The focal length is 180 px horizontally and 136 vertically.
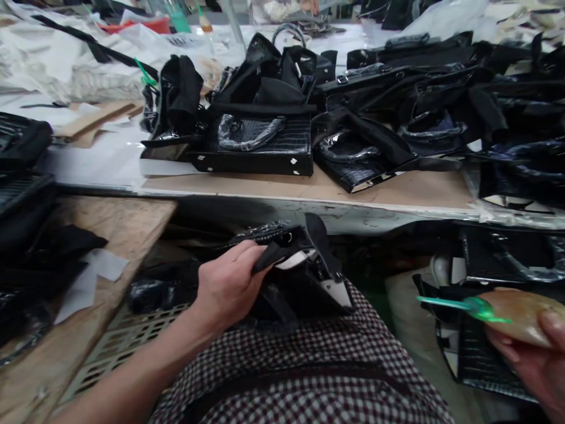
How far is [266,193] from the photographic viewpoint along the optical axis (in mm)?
399

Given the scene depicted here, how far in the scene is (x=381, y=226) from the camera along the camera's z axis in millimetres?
432

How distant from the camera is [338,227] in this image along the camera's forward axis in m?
0.48

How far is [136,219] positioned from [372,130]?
548mm

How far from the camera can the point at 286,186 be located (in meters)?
0.40

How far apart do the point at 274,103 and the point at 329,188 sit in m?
0.25

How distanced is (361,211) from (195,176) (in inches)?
15.36

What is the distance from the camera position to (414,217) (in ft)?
1.14

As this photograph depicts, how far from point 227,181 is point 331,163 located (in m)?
0.24

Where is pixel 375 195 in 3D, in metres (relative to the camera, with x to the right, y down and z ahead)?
(0.189, -0.043, 0.349)

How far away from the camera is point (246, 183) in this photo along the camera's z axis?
0.42 metres

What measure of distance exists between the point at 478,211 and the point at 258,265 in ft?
1.38

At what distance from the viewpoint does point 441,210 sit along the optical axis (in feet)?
1.04

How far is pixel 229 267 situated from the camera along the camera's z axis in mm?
195

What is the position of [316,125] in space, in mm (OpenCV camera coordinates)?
(71, -235, 367)

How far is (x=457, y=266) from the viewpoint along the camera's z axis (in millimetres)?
358

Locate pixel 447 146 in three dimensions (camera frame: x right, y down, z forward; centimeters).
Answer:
(36.9, -19.6, 35.6)

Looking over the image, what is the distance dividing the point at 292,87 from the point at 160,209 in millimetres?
430
